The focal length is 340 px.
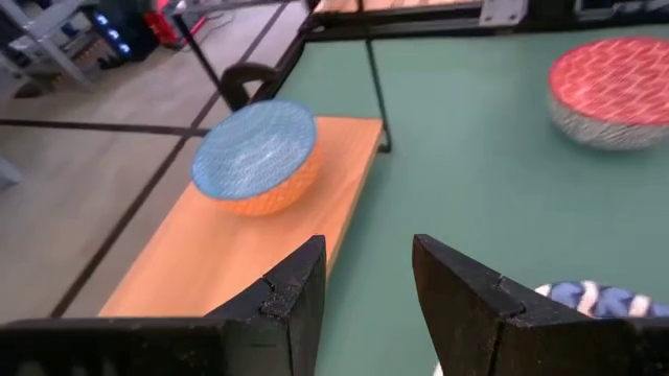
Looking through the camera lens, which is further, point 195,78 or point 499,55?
point 195,78

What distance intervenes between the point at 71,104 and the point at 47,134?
383 mm

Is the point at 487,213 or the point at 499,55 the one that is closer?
the point at 487,213

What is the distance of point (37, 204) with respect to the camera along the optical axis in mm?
2158

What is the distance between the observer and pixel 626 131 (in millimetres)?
291

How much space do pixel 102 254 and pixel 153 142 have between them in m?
0.840

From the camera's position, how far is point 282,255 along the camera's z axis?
30.5 centimetres

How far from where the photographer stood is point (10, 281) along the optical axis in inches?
69.77

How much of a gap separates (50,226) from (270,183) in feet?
7.769

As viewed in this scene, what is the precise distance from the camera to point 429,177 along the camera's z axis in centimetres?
38.9

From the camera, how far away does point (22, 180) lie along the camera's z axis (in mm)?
2392

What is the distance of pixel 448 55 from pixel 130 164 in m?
2.223

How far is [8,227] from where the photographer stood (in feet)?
6.825

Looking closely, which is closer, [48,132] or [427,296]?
[427,296]

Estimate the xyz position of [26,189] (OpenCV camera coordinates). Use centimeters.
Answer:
(-213.2, -0.7, 229.7)

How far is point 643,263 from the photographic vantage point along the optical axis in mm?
275

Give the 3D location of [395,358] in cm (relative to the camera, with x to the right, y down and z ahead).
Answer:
(4.7, 13.8, 27.6)
